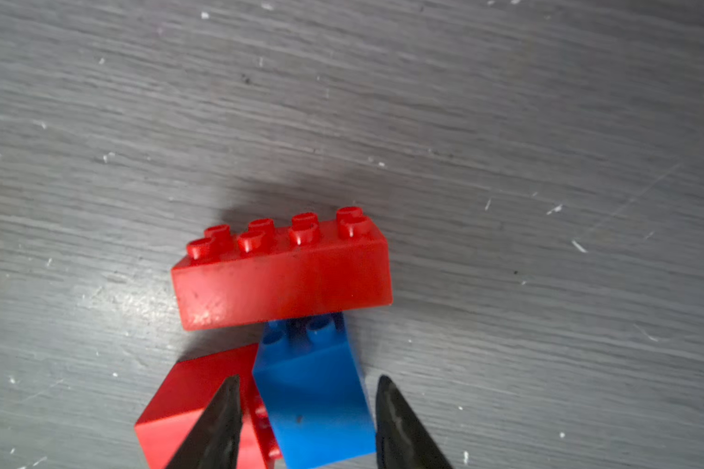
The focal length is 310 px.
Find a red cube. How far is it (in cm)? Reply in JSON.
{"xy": [312, 267], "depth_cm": 9.3}
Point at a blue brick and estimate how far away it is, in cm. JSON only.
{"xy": [306, 371], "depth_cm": 9.4}
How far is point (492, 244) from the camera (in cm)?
12.0
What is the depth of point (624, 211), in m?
0.12
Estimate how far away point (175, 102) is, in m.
0.11
